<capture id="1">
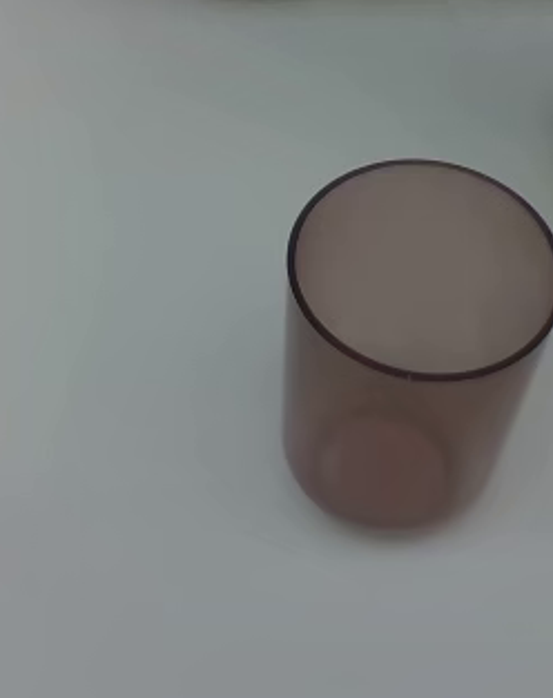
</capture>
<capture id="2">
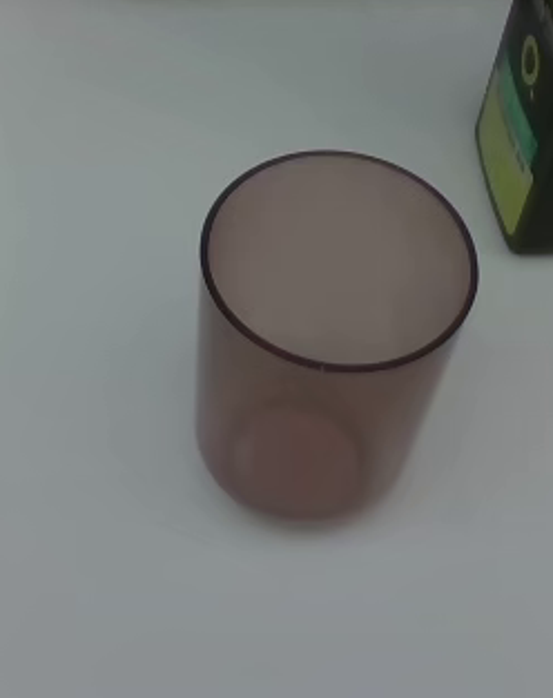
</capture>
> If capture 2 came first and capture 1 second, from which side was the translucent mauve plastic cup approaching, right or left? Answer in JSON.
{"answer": "left"}
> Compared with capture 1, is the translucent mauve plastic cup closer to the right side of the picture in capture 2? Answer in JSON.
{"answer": "no"}
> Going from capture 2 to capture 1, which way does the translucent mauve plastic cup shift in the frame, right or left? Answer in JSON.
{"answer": "right"}
